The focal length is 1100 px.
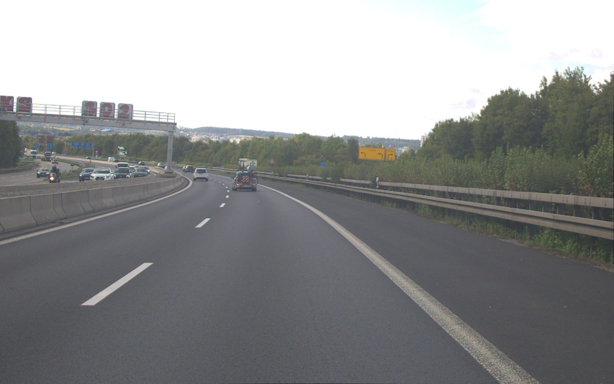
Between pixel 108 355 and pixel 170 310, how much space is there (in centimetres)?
288

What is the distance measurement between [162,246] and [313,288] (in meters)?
8.27

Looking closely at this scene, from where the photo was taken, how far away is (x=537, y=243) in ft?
77.7

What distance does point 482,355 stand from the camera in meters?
9.22

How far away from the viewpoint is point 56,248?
21.5 meters

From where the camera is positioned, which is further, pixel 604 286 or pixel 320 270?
pixel 320 270

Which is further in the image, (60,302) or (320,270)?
(320,270)

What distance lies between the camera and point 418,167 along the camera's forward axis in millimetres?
51263

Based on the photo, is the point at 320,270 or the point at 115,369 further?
the point at 320,270

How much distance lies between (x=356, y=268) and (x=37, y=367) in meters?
9.47

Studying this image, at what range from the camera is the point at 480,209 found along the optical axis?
108ft

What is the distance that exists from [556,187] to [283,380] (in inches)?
808

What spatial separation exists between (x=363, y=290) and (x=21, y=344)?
572 cm

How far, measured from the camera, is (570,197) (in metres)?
23.6

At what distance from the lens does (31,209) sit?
97.9ft

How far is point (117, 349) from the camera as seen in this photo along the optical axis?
9467mm

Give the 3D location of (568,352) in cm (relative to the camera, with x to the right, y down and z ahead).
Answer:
(228, 141, 947)

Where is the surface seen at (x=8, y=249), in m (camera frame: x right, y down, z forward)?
(-5.72, 1.17, 21.12)

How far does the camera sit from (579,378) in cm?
825

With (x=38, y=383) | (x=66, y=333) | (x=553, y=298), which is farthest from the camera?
(x=553, y=298)

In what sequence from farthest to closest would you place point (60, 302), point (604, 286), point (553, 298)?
1. point (604, 286)
2. point (553, 298)
3. point (60, 302)

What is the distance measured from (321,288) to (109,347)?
5.41m

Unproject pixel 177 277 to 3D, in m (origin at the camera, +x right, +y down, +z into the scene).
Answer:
(-1.83, 1.28, 15.82)
